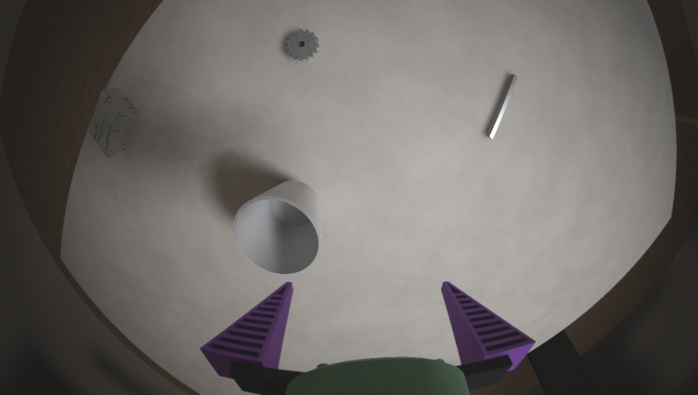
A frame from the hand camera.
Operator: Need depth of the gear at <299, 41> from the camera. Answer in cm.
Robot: ~20.6 centimetres
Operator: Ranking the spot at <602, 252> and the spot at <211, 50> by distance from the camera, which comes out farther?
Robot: the spot at <602, 252>
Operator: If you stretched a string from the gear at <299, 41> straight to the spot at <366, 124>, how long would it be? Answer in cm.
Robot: ~10.9 centimetres
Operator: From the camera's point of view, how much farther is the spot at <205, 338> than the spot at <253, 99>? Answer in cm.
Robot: ~16.9 centimetres
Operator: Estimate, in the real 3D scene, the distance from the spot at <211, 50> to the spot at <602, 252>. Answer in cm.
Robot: ~71.5 centimetres
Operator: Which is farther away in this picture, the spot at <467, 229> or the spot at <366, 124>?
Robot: the spot at <467, 229>
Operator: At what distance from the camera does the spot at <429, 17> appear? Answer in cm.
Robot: ~20.0 centimetres
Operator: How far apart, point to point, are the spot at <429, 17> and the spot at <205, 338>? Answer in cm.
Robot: ~64.8 centimetres
